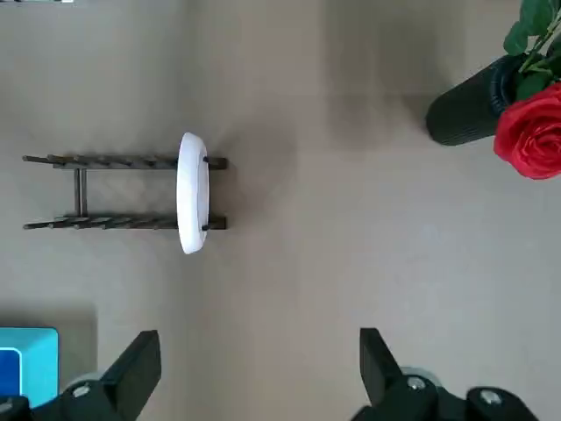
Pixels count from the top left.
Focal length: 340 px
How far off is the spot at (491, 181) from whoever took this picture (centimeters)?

About 61.8 cm

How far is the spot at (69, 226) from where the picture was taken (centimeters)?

About 57.7 cm

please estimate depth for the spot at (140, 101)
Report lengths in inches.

About 23.9 in

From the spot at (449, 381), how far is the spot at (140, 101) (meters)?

About 0.774 m

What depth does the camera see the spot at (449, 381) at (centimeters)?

About 63.8 cm

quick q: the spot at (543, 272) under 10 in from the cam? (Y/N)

N

